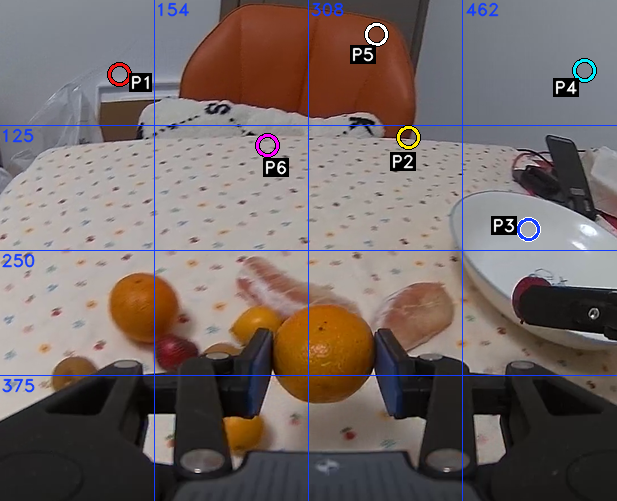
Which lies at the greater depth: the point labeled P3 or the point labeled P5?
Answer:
point labeled P5
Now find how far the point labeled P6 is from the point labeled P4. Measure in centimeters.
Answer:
96.7
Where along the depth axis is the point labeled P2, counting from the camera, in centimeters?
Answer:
74.5
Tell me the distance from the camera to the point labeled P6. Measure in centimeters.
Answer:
50.0
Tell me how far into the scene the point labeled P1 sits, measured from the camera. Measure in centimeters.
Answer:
144.6
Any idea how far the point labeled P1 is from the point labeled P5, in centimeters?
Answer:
115.8
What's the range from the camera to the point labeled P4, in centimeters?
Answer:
89.4
